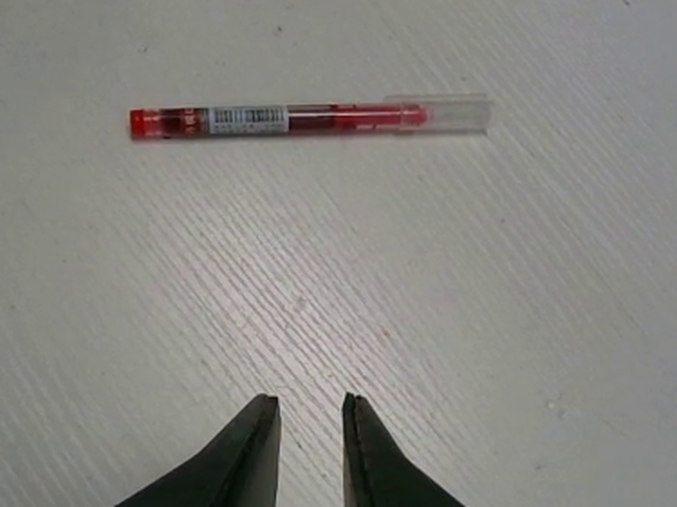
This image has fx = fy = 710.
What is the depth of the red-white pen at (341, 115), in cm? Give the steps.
True span ≈ 14.3 cm
Edges: (130, 121), (489, 112)
Span in the image = √((489 − 130)² + (121 − 112)²) = 359 px
Depth = focal length × true span ÷ span in the image = 710 × 14.3 ÷ 359 = 28.3 cm
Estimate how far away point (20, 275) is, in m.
0.246
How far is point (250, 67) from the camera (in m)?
0.277
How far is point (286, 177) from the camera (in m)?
0.270
